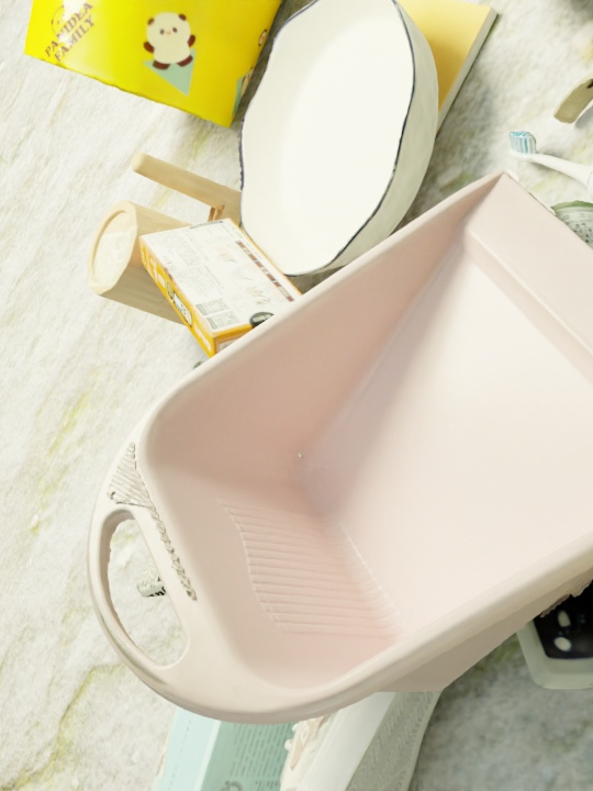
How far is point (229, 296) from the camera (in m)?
0.71
